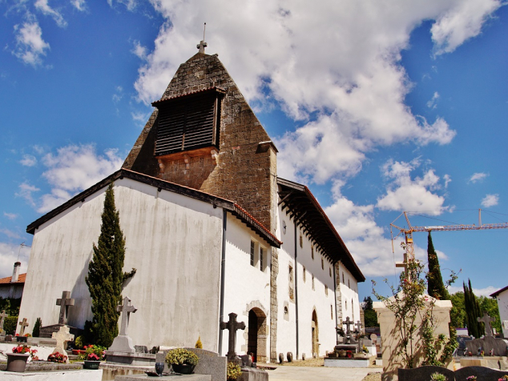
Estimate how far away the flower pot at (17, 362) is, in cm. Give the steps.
Endpoints: (6, 354), (29, 354)
Physical span ≈ 31.9 cm
Span in the image = 29 - 6 = 23 px
Focal length ≈ 410 px
Depth = focal length · physical span / span in the image = 410 · 31.9 / 23 = 568.7 cm
